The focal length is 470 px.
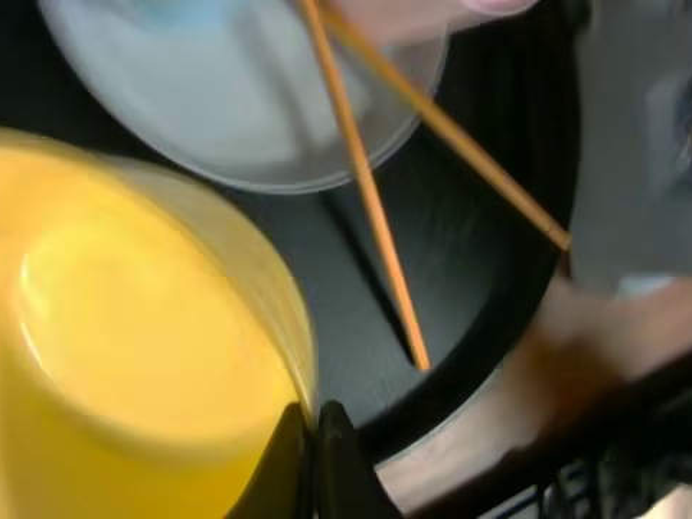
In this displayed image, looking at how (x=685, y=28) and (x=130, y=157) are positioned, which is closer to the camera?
(x=130, y=157)

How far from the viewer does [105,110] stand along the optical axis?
0.202m

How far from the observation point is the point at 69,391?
14.0 cm

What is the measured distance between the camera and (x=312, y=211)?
24.9cm

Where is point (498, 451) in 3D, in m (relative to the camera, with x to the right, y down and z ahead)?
(0.105, 0.133, 0.328)

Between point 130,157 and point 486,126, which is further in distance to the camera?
point 486,126

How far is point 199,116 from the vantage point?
21.6 cm

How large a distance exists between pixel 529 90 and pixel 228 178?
0.201 meters

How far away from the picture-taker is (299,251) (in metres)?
0.248

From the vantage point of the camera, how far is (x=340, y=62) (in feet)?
0.798

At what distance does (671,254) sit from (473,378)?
133 mm

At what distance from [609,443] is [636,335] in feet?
0.299

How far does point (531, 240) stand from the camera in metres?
0.308

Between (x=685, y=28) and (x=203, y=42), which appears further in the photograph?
(x=685, y=28)

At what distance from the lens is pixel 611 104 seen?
28.1cm

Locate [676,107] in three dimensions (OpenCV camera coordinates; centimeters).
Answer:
(17.6, -8.1, 25.8)

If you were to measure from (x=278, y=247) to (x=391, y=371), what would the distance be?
10.3 cm
